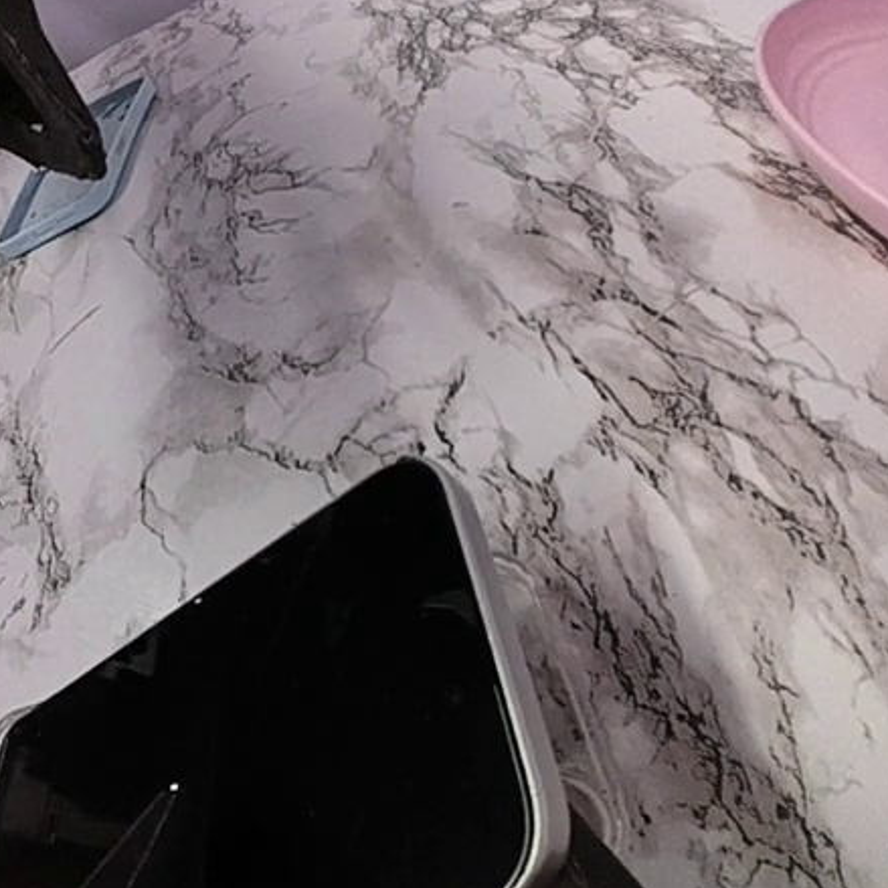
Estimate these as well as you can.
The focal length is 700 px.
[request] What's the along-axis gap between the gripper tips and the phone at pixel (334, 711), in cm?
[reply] It's 0.8 centimeters.
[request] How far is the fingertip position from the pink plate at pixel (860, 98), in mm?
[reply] Looks like 280 millimeters.
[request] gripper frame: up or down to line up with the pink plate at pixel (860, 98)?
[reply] Move up.
